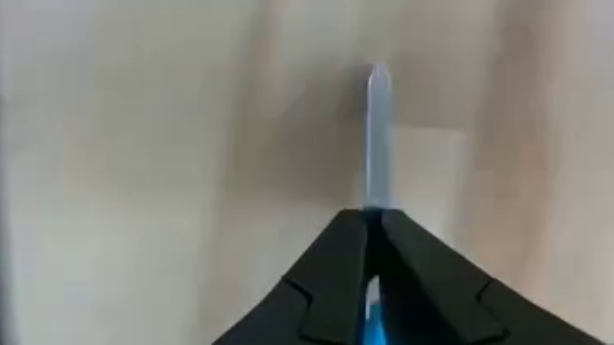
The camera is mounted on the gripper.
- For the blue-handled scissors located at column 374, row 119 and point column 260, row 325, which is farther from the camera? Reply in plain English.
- Given the blue-handled scissors located at column 374, row 119 and point column 260, row 325, the farther one from the lens is the blue-handled scissors located at column 374, row 119.
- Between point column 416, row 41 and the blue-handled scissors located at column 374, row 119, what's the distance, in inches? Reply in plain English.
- The estimated distance from the blue-handled scissors located at column 374, row 119 to point column 416, row 41 is 0.7 in.
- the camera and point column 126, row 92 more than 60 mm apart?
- Yes.
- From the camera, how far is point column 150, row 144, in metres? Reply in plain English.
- The distance between the lens and point column 150, row 144 is 0.112 m.
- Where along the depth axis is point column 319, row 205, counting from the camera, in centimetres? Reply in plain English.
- Measured from the camera, point column 319, row 205 is 11.8 cm away.
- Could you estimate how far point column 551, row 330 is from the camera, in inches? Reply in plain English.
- The camera sees point column 551, row 330 at a depth of 2.5 in.
